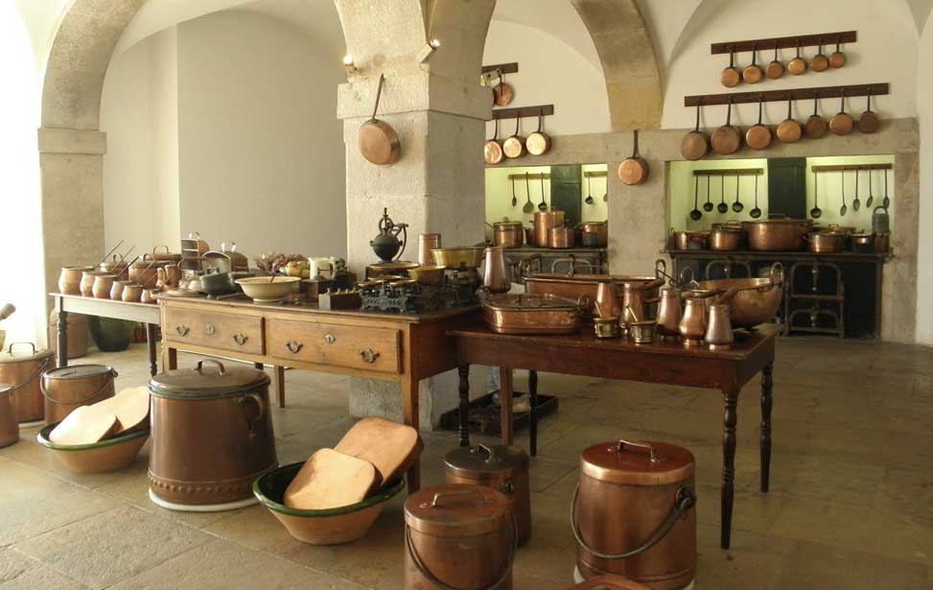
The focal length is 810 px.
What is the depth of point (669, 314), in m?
3.412
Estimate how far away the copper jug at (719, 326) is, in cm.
319.5
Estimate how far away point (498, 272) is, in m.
4.117
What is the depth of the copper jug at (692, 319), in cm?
327.1
